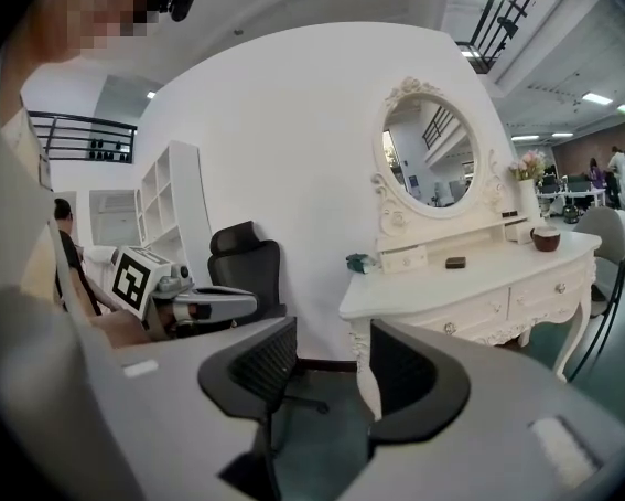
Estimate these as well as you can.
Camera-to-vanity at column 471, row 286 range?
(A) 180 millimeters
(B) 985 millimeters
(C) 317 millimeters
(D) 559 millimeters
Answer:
(C)
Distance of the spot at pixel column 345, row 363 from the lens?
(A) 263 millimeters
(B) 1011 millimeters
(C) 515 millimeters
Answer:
(B)
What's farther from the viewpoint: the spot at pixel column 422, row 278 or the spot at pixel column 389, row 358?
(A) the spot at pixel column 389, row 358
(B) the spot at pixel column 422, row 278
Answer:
(B)
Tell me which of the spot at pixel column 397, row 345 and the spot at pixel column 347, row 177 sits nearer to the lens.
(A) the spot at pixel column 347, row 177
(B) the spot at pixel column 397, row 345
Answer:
(B)
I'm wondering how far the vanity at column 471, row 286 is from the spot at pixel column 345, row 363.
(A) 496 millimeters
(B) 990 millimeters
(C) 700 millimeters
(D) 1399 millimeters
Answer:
(B)
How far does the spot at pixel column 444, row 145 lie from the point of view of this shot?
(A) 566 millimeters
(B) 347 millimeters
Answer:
(A)
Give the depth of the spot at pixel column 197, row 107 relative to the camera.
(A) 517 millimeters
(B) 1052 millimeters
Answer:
(B)
